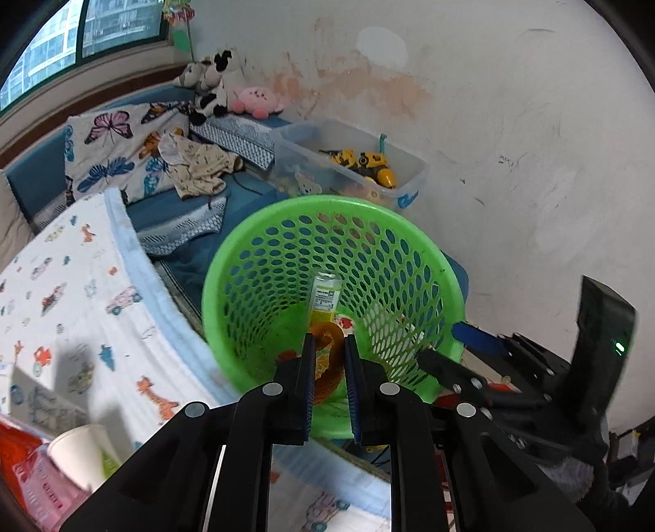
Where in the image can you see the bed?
(61, 295)

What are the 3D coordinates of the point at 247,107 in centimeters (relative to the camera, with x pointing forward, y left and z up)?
(81.9, 32.2, 70.2)

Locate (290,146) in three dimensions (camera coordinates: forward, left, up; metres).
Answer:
(0.611, 0.096, 0.357)

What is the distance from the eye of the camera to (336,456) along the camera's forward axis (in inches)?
6.78

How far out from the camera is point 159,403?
0.541 ft

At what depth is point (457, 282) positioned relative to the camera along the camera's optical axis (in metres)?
0.263

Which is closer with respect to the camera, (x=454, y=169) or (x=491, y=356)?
(x=491, y=356)

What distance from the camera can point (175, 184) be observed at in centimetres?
75.1

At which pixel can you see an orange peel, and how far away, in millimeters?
(325, 360), 119 millimeters

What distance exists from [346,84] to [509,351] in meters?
0.906

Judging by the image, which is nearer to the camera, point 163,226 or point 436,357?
point 436,357

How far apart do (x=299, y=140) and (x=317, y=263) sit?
58.8 centimetres

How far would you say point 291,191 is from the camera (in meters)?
0.752

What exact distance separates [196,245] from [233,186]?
1.015 ft

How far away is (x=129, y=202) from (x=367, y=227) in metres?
0.882

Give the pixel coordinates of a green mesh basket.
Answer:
[286,221]

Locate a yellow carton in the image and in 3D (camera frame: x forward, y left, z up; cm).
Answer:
[324,297], at (35.7, 0.3, -2.7)

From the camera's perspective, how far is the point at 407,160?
72.4cm

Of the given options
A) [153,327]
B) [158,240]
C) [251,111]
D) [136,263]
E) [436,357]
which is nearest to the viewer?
[436,357]

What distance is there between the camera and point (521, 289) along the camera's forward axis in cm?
72.7

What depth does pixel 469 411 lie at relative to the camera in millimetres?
61
